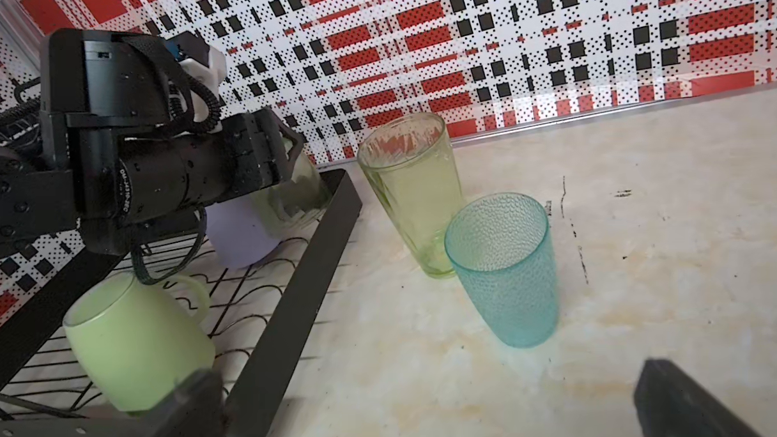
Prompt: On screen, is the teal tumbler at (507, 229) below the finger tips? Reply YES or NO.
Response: NO

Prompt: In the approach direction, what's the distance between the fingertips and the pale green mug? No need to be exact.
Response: 187 millimeters

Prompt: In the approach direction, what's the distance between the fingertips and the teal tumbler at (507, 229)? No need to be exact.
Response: 225 millimeters

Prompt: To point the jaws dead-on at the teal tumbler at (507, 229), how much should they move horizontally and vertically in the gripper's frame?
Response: right: 62 millimeters, then down: 116 millimeters

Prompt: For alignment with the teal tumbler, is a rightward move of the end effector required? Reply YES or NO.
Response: YES

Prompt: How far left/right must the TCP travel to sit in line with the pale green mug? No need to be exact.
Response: left: 239 millimeters

